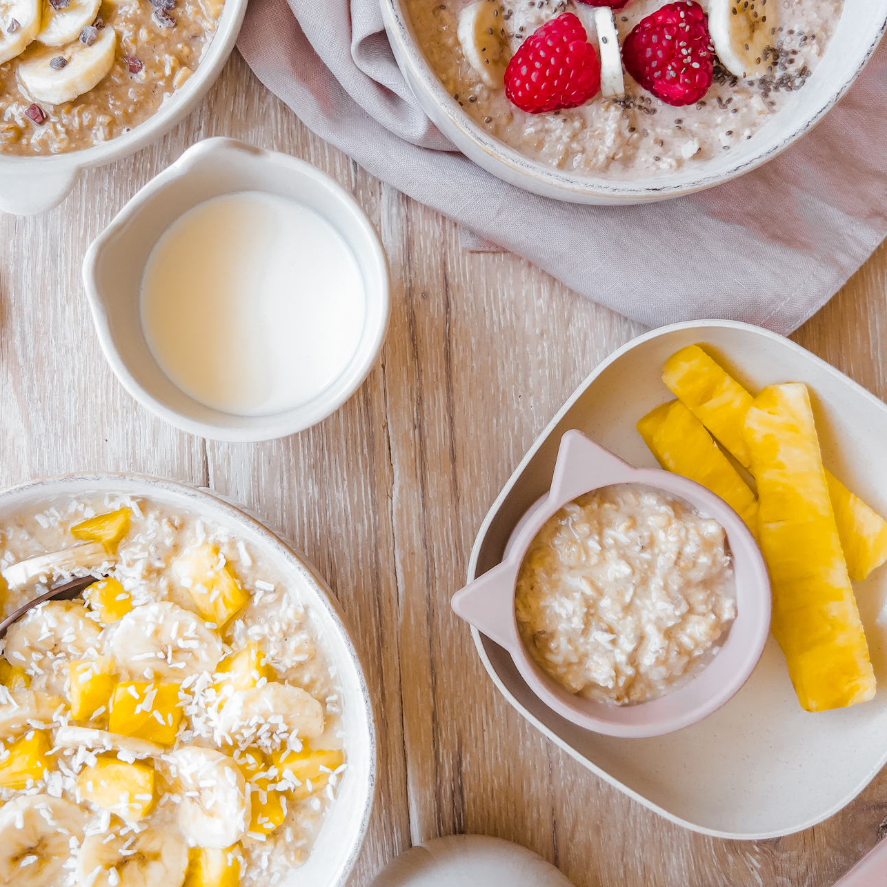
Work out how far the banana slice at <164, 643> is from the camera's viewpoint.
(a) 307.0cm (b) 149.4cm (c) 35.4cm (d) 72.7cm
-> c
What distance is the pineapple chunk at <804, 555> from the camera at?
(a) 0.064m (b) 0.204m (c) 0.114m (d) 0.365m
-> d
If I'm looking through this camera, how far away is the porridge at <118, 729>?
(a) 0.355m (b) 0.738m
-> a
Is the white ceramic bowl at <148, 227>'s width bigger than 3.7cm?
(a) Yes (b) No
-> a
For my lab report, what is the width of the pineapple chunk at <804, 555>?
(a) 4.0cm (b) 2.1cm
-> b
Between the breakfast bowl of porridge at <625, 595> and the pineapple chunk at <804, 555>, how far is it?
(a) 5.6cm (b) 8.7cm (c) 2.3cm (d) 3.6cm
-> a
